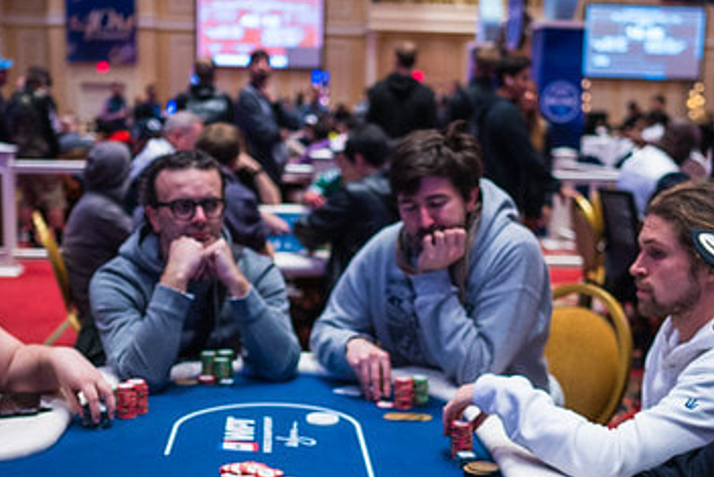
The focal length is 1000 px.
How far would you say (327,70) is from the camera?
1871 cm

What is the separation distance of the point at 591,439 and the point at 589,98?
1838 cm

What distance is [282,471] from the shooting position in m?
2.07

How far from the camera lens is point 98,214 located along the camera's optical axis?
4.62 meters

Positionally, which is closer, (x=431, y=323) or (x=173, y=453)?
(x=173, y=453)

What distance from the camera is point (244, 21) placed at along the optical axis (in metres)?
18.2

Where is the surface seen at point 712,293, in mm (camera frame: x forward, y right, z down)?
(2296, 822, 128)

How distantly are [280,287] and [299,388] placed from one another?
0.47 meters

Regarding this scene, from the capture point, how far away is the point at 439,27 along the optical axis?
18267 mm

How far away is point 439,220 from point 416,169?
0.17m

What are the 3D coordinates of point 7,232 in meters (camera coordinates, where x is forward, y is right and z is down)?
(8.72, -3.03, -0.04)

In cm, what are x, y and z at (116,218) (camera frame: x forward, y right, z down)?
(458, -109, -8)

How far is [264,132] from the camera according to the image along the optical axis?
26.8ft

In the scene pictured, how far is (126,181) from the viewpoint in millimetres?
5225

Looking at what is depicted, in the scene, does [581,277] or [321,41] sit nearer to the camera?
[581,277]

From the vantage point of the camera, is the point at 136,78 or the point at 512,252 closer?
the point at 512,252

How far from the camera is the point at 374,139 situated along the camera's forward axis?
218 inches

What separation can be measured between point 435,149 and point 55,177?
27.4 ft

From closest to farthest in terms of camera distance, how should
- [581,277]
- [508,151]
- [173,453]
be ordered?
[173,453] < [508,151] < [581,277]

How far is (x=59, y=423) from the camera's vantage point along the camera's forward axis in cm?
235

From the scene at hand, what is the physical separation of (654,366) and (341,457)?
90cm

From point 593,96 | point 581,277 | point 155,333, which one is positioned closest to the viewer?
point 155,333

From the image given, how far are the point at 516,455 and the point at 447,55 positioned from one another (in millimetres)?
17106
